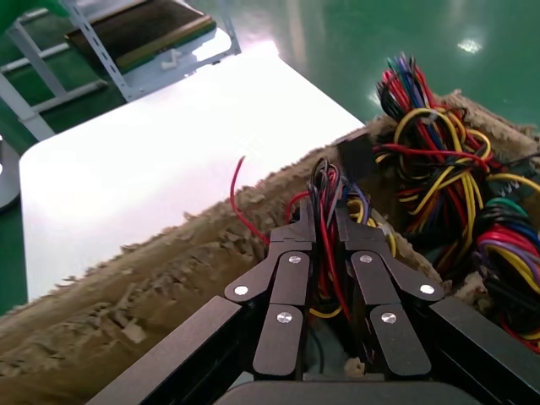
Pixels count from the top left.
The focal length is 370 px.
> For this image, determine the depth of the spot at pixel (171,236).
I'd say 0.193m.
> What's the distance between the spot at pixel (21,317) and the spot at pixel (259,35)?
approx 2.339m
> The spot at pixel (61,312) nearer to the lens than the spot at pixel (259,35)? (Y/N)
Y
